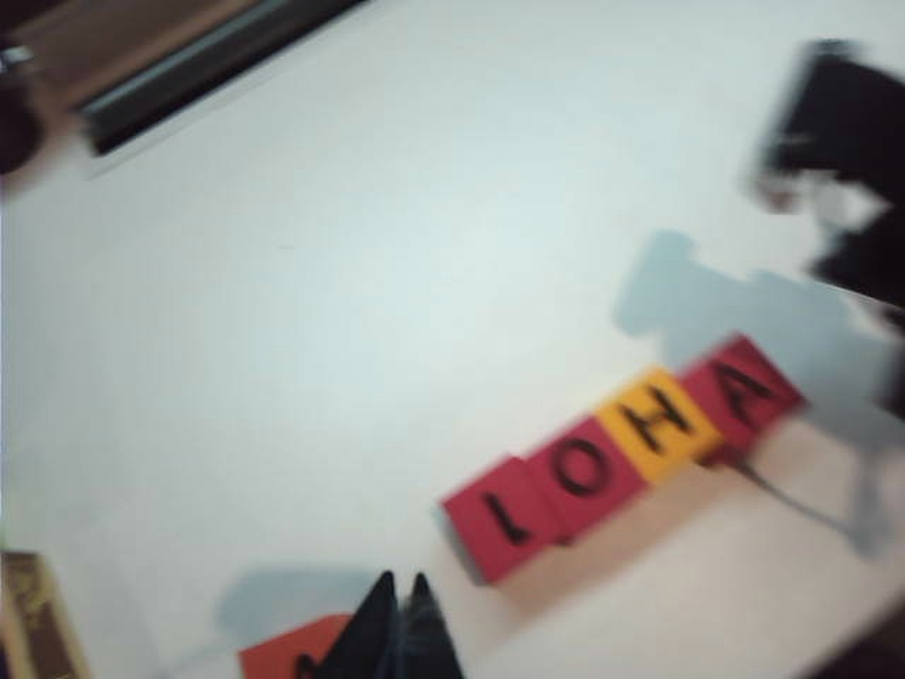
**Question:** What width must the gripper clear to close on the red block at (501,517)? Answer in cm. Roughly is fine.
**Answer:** Close to 5 cm.

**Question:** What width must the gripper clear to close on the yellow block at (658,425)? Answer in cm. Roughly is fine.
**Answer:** Close to 5 cm.

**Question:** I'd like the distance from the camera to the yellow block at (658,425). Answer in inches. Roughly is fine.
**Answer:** It's 14 in away.

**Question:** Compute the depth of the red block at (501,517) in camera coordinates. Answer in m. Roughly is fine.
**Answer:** 0.35 m from the camera.

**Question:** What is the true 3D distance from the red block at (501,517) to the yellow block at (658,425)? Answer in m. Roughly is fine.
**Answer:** I'd say 0.10 m.

